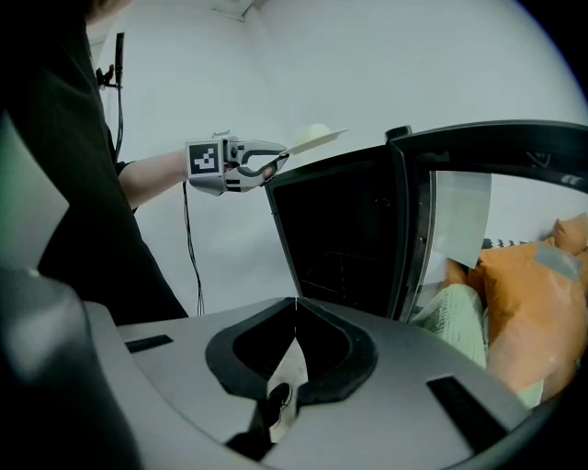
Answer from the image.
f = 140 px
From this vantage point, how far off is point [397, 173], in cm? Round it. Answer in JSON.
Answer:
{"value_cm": 14}
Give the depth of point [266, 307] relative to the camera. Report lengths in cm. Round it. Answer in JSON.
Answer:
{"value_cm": 9}
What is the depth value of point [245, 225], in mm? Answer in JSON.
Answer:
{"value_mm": 721}
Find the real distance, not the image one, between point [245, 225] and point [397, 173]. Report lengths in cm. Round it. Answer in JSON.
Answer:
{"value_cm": 70}
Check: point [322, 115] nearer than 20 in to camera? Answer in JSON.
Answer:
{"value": false}
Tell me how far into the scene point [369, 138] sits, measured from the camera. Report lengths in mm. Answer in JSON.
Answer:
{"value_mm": 544}
